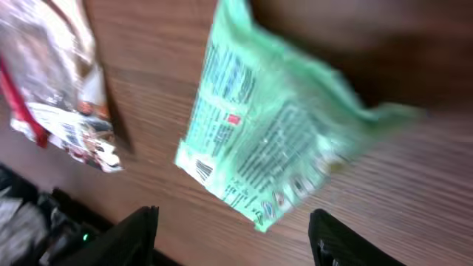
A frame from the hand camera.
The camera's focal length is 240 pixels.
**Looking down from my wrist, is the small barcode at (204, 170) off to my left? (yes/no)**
yes

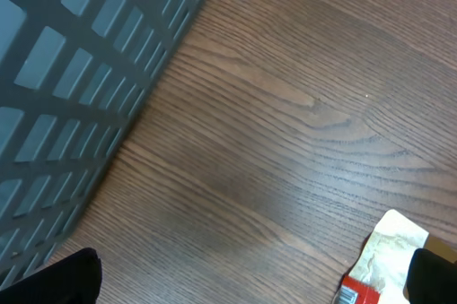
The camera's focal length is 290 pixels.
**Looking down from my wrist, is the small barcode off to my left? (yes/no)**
no

